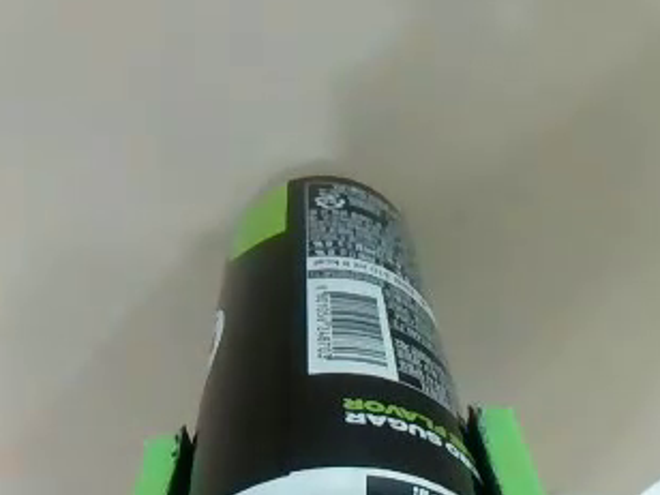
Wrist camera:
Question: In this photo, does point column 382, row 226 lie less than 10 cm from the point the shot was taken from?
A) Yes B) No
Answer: B)

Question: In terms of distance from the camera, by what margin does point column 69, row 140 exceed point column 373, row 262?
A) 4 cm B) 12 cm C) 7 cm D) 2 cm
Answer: C)

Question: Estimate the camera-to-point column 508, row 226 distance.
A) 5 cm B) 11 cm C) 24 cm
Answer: C)

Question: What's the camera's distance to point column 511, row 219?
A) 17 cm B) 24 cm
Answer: B)

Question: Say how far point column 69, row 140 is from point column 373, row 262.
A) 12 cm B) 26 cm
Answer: A)

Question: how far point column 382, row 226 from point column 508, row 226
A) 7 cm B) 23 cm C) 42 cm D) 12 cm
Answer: A)

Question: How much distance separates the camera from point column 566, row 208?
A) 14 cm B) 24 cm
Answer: B)

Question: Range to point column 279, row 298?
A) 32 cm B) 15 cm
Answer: B)

